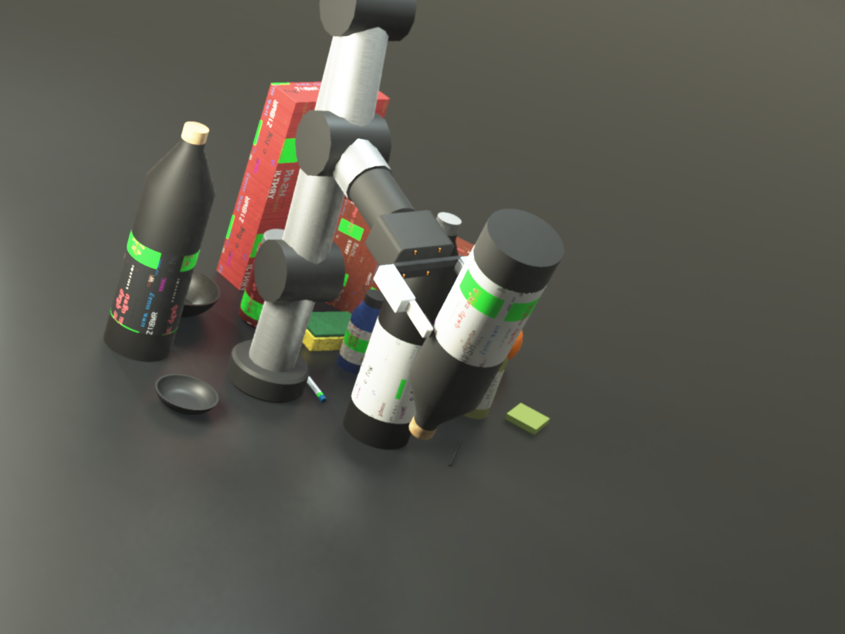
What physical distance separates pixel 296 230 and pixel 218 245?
0.45 metres

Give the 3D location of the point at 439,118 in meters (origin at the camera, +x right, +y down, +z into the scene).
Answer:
(0.030, -0.364, 3.524)

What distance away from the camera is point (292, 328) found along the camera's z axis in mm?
2417

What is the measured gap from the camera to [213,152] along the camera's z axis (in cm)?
307.6

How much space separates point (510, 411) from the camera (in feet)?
8.54

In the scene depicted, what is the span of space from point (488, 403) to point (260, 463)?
1.268 ft

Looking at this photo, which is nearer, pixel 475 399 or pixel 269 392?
pixel 475 399

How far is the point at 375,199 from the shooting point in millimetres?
2210

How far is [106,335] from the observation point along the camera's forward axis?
2.44 m

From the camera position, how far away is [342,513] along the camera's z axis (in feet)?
7.44

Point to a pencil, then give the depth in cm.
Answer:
[316,390], 249.1 cm

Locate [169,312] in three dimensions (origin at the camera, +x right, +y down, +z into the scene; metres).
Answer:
(-0.318, -0.006, 2.412)

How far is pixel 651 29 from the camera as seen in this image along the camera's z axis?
4.47 meters

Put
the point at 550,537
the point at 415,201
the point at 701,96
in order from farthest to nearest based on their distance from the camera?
the point at 701,96 → the point at 415,201 → the point at 550,537

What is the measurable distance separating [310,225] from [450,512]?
0.39m

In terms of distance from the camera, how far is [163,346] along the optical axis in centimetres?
243.8

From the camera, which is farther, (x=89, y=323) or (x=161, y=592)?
(x=89, y=323)

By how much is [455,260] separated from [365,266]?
49.6 cm

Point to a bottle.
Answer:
(162, 251)
